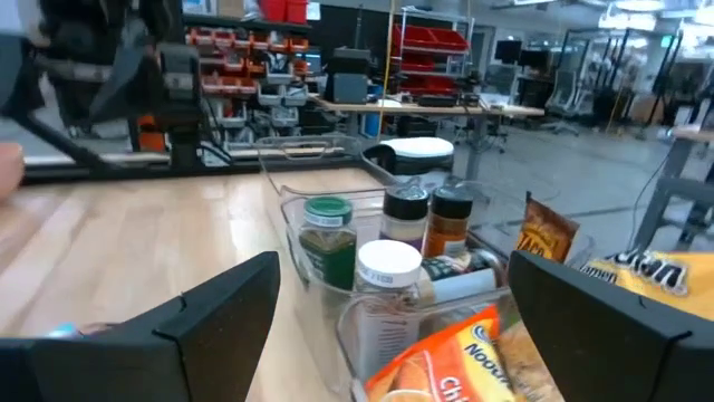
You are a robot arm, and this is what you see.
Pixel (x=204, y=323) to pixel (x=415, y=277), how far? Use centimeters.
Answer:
19.2 cm
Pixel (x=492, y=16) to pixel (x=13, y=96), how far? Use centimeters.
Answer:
583.2 cm
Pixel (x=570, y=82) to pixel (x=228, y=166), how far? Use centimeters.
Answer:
581.0 cm
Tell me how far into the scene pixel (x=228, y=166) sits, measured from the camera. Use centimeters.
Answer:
71.9 cm
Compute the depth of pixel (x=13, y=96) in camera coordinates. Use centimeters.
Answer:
25.9 cm
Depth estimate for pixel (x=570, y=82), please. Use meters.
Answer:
5.176 m
